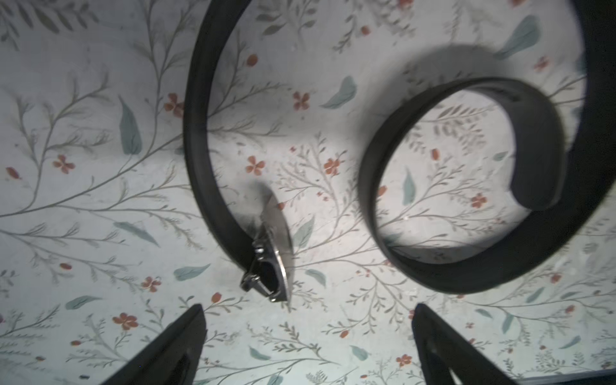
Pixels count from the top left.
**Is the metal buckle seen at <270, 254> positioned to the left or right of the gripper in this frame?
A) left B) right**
A) left

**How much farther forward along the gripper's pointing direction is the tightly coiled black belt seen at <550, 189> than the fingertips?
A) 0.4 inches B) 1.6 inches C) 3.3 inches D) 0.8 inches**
C) 3.3 inches

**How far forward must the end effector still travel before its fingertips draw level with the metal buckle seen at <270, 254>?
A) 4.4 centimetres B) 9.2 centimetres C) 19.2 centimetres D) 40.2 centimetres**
A) 4.4 centimetres

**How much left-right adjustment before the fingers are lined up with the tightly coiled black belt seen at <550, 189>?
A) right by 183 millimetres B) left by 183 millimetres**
A) right by 183 millimetres

